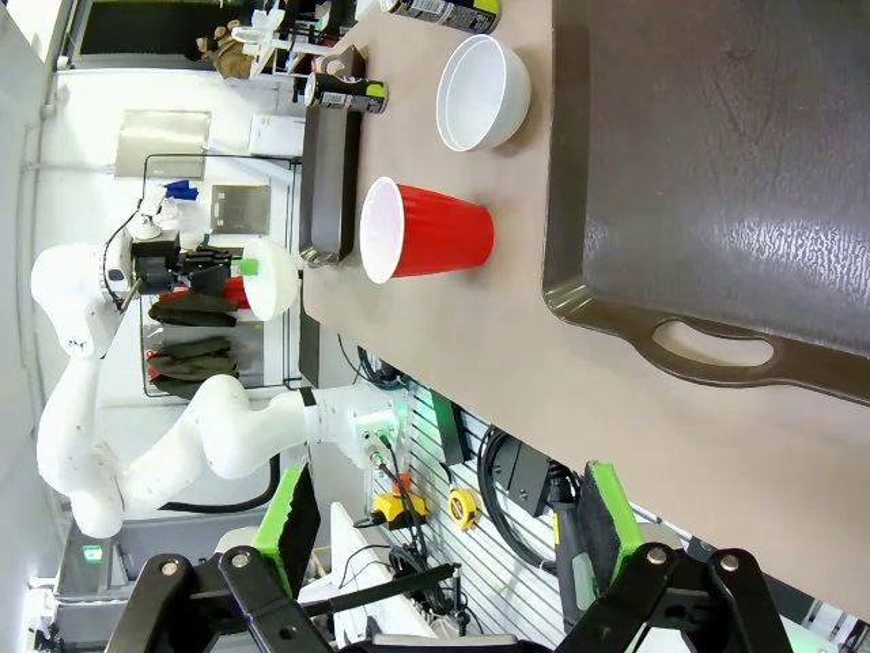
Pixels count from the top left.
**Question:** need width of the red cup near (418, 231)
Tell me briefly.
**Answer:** Side to side, the width of the red cup near (418, 231) is about 3.1 inches.

